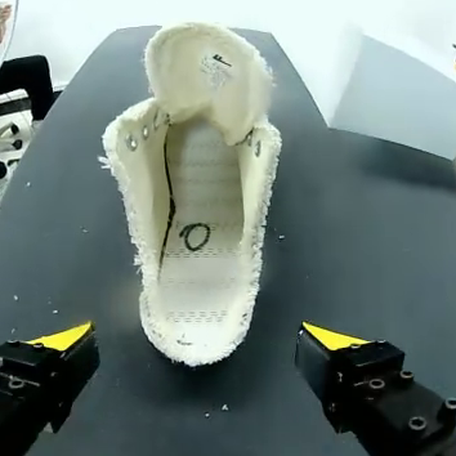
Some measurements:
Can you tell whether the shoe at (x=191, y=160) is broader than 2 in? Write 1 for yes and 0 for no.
1
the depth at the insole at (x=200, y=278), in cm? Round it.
Roughly 19 cm from the viewpoint.
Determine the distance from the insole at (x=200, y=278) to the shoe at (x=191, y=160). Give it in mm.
118 mm or so.
